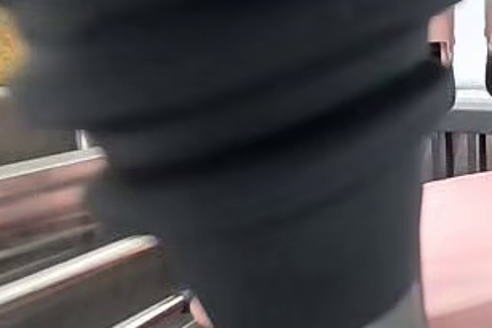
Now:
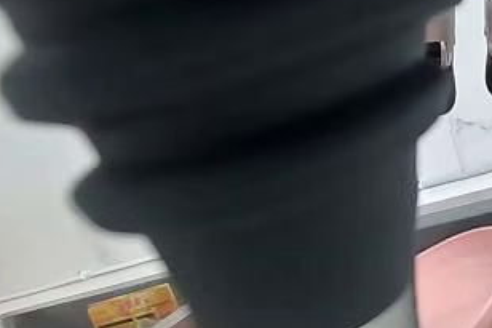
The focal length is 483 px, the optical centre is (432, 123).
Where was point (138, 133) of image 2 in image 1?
on the gripper
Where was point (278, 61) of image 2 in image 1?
on the gripper
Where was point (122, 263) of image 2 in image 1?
hidden
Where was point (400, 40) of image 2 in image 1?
on the gripper
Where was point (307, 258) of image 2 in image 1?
on the gripper
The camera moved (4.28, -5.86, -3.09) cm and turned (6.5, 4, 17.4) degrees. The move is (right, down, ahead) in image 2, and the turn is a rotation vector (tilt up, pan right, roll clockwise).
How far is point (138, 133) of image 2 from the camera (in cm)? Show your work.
Match in image 1: it moves with the camera, so can't triangulate
Depth by eye ≈ 4.8 cm
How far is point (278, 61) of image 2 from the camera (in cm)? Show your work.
Match in image 1: it moves with the camera, so can't triangulate
Depth by eye ≈ 4.7 cm
